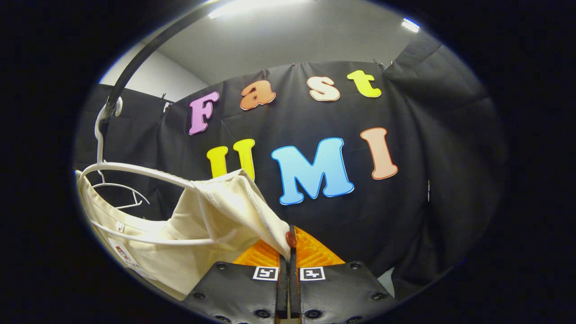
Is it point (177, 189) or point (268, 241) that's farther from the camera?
point (177, 189)
